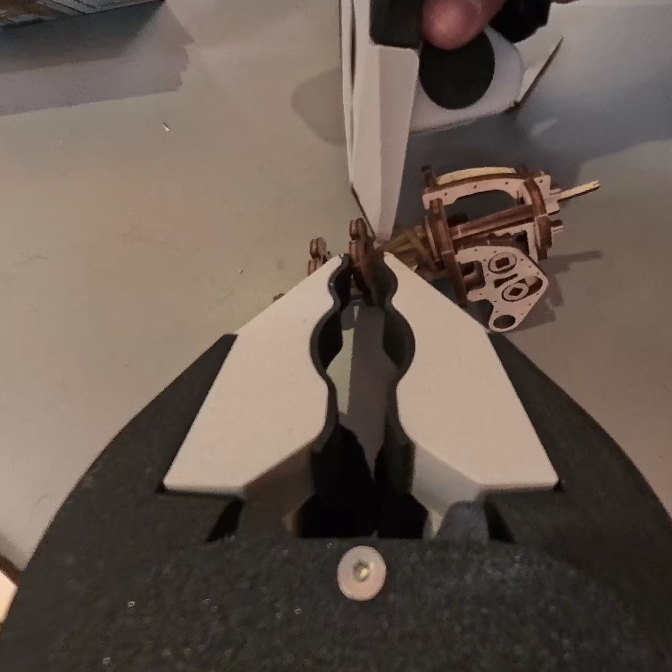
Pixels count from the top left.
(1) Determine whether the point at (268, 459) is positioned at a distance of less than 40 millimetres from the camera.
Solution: No.
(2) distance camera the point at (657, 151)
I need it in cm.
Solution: 15.4 centimetres.
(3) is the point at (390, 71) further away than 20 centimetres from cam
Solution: No.
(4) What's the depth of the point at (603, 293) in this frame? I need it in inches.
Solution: 5.7 inches.
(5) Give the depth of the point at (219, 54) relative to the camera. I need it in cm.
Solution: 22.1 centimetres.
